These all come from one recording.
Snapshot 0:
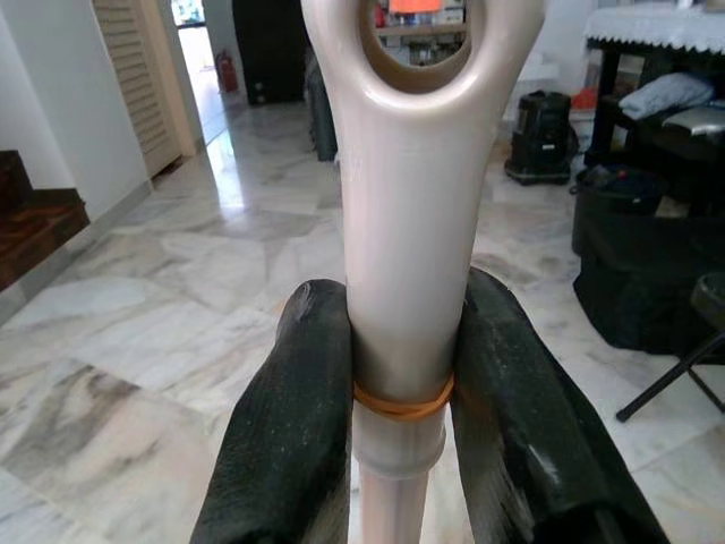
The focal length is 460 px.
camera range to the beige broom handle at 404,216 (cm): 6.6
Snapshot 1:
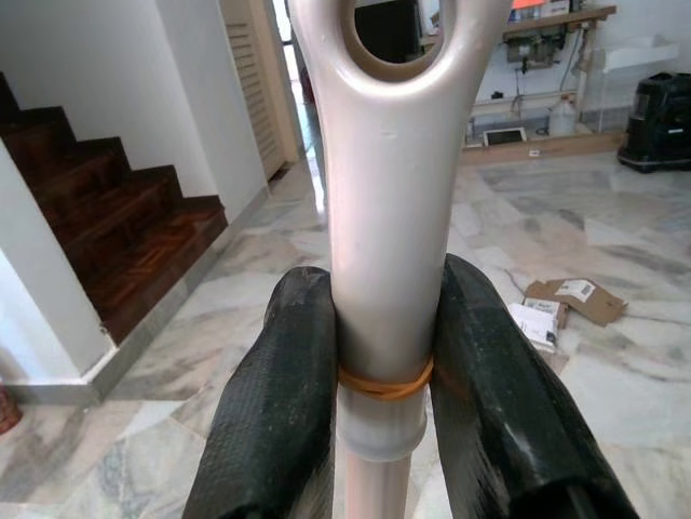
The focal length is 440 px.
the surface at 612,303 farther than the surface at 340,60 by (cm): 118.6
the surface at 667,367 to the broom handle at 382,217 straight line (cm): 122.5
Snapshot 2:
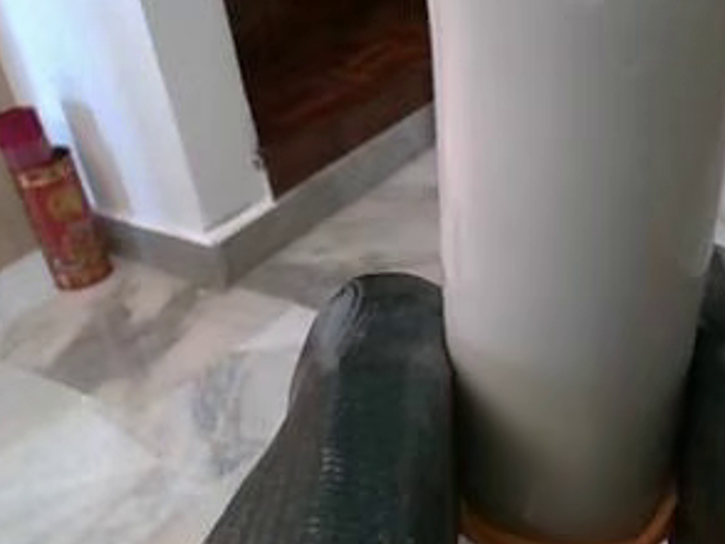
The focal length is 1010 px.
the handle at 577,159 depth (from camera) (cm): 6.4
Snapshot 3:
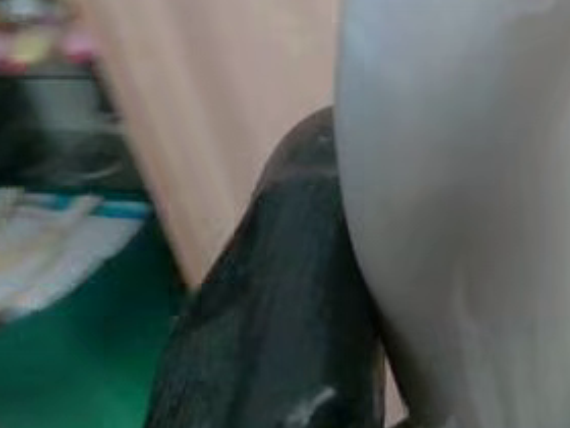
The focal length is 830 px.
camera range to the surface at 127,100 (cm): 67.9
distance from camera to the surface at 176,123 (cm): 67.4
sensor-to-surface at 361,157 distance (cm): 5.7
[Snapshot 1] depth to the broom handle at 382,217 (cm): 6.9
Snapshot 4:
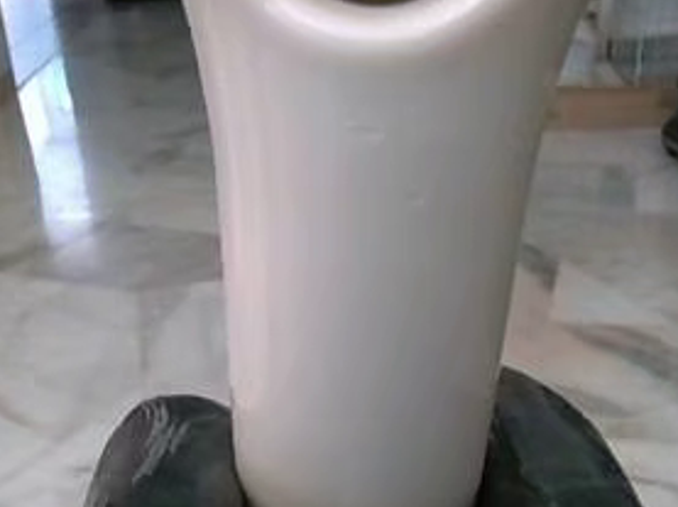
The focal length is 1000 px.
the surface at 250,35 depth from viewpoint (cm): 6.2
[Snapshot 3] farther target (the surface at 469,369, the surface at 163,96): surface at 163,96
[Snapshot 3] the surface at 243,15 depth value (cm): 57.7
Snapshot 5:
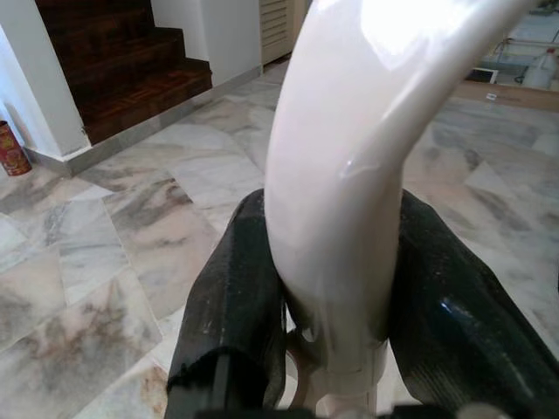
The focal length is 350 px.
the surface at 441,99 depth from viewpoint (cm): 6.1
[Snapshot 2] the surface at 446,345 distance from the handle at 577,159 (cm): 2.2
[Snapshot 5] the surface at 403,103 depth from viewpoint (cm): 6.0
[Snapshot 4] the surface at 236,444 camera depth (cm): 8.1
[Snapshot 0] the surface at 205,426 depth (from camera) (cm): 105.7
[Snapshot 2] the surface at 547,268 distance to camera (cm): 6.9
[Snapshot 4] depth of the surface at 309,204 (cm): 6.5
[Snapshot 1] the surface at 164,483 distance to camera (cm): 99.9
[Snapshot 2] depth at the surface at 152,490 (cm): 126.7
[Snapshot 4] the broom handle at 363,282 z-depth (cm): 6.6
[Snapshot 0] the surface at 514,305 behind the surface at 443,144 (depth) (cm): 2.6
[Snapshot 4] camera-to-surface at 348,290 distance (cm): 6.7
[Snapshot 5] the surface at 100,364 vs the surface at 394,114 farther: surface at 100,364
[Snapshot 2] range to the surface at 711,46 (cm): 6.2
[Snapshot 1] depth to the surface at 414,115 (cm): 6.2
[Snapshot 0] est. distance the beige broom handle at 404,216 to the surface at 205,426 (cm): 112.0
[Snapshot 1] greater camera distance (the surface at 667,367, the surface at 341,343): surface at 667,367
